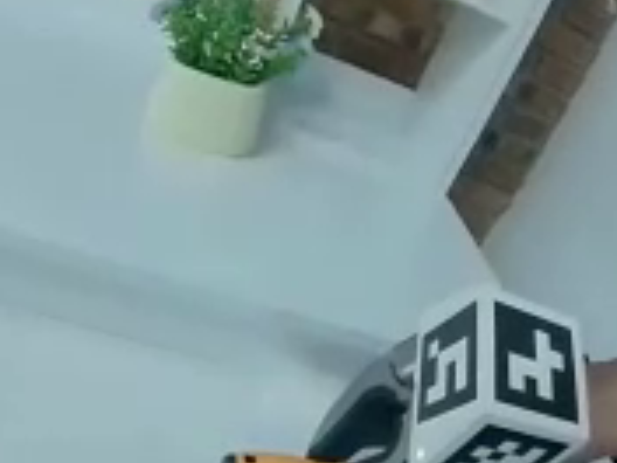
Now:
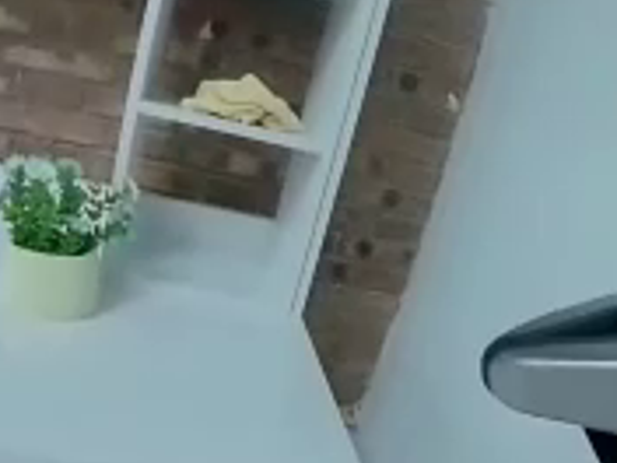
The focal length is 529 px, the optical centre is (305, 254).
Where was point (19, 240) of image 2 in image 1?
[186, 58]
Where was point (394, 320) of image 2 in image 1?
[500, 221]
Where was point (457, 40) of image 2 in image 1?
out of view
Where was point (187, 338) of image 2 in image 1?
[349, 195]
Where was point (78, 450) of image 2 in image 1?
[274, 297]
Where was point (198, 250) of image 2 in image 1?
[339, 110]
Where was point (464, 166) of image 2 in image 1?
[613, 73]
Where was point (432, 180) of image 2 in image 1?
[573, 82]
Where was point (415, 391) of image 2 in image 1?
[517, 293]
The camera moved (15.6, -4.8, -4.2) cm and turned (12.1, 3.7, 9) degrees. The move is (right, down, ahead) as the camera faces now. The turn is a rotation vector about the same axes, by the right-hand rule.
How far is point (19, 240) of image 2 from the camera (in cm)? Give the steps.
Match in image 1: (186, 58)
Lens distortion: too large to triangulate
Depth ≈ 58.0 cm
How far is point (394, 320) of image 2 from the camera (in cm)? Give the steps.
Match in image 1: (500, 221)
Lens distortion: too large to triangulate
Depth ≈ 119.7 cm
